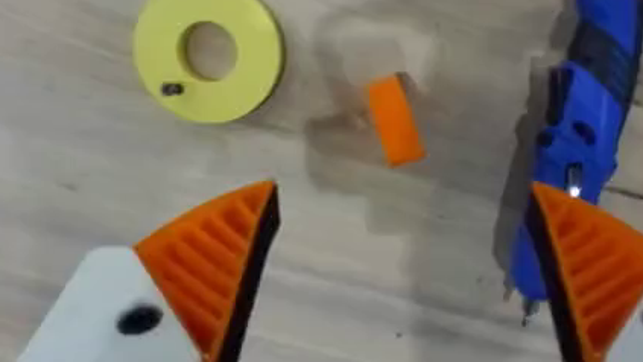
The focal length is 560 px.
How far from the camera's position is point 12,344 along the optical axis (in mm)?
433

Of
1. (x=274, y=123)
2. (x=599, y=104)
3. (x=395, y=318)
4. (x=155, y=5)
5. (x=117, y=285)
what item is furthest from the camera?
(x=395, y=318)

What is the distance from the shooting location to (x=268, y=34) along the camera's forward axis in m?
0.350

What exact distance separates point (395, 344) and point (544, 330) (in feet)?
0.374

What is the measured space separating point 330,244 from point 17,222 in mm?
214

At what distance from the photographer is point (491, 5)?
0.352 m

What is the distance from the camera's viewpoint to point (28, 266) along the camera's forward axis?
1.369 ft

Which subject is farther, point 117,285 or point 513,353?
point 513,353

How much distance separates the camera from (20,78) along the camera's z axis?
0.384m

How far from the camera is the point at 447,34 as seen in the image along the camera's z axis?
14.11 inches

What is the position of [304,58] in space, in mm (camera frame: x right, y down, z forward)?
(-11, -81, 368)

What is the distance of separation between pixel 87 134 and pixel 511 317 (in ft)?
1.071

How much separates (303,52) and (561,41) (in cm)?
17.3

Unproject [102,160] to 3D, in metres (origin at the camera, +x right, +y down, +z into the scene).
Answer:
(-0.146, -0.014, 0.394)

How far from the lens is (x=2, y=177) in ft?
1.317

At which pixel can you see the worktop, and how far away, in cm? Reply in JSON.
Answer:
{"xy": [34, 190], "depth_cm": 40.3}

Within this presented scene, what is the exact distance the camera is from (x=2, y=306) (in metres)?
0.426

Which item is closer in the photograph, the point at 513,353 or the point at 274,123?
the point at 274,123
